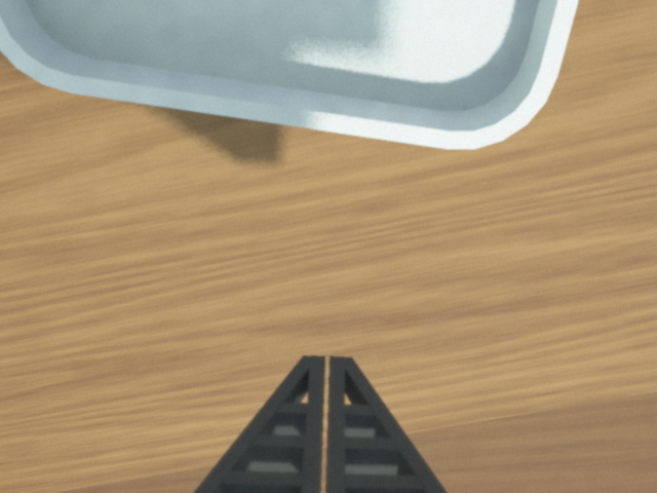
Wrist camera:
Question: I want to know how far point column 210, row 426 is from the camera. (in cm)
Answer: Around 20.2 cm

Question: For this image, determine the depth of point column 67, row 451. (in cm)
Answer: Around 20.7 cm

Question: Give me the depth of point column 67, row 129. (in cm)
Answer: Around 16.7 cm

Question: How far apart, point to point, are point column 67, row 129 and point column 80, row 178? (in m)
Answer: Around 0.011 m

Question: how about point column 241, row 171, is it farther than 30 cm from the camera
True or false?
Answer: False

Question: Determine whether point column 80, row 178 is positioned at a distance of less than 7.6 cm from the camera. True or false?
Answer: False

